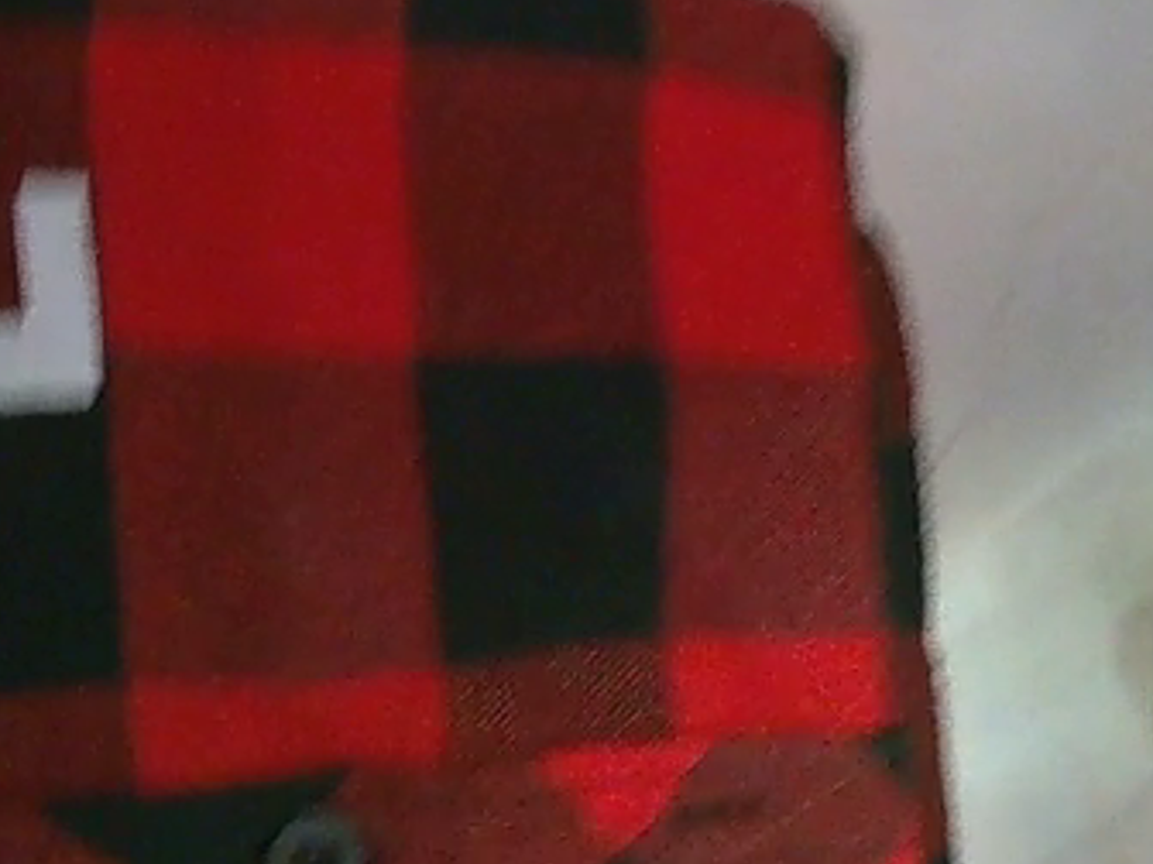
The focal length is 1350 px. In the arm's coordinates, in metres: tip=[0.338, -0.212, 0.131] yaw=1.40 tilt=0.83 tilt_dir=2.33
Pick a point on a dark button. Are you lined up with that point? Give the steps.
Dark button: pixel (317, 862)
Spot straight below the gripper: (167, 669)
Offset right in the picture: about 0.019 m
Offset up in the picture: about -0.022 m
Picture right, in the arm's axes = (cos(yaw), sin(yaw)) = (cos(1.40), sin(1.40)) = (0.170, 0.985)
Picture up, in the arm's axes = (-sin(yaw), cos(yaw)) = (-0.985, 0.170)
Move = offset right * picture right + offset up * picture up = 0.019 * (0.170, 0.985) + (-0.022) * (-0.985, 0.170) = (0.025, 0.015) m
New position = tip + move = (0.338, -0.212) + (0.025, 0.015) = (0.363, -0.197) m
Length of the move = sqrt(0.025^2 + 0.015^2) = 0.029 m
Lined up (within 0.02 m)? 0.029 >= 0.02, so no
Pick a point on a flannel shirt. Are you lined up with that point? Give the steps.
Flannel shirt: pixel (156, 276)
Spot straight below the gripper: (167, 669)
Offset right in the picture: about -0.003 m
Offset up in the picture: about 0.045 m
Picture right, in the arm's axes = (cos(yaw), sin(yaw)) = (cos(1.40), sin(1.40)) = (0.170, 0.985)
Picture up, in the arm's axes = (-sin(yaw), cos(yaw)) = (-0.985, 0.170)
Move = offset right * picture right + offset up * picture up = -0.003 * (0.170, 0.985) + 0.045 * (-0.985, 0.170) = (-0.045, 0.005) m
New position = tip + move = (0.338, -0.212) + (-0.045, 0.005) = (0.293, -0.207) m
Length of the move = sqrt((-0.045)^2 + 0.005^2) = 0.045 m
Lined up (within 0.02 m)? 0.045 >= 0.02, so no
